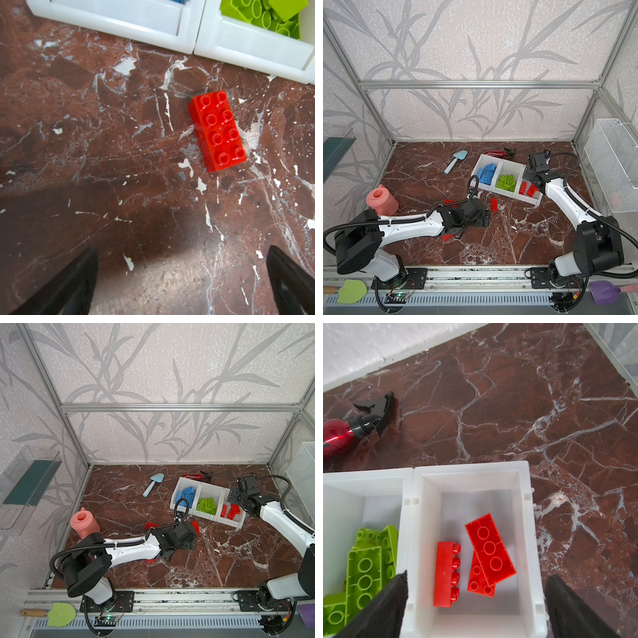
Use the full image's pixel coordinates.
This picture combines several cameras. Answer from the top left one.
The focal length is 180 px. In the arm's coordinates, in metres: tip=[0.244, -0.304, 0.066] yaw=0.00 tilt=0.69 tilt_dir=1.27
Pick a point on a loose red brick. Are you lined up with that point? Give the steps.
Loose red brick: pixel (217, 130)
Spot straight below the gripper: (164, 235)
Error right in the image ≈ 0.042 m
Error up in the image ≈ 0.081 m
Image right, in the arm's axes = (cos(yaw), sin(yaw)) = (cos(0.00), sin(0.00)) = (1.000, 0.000)
Image up, in the arm's axes = (-sin(yaw), cos(yaw)) = (0.000, 1.000)
Move = error right × image right + error up × image up = 0.042 × (1.000, 0.000) + 0.081 × (0.000, 1.000) = (0.042, 0.081) m
Goal = tip + move = (0.244, -0.304) + (0.042, 0.081) = (0.286, -0.223) m
Length of the move = √(0.042² + 0.081²) = 0.091 m
Lined up (within 0.02 m)? 0.091 ≥ 0.02, so no
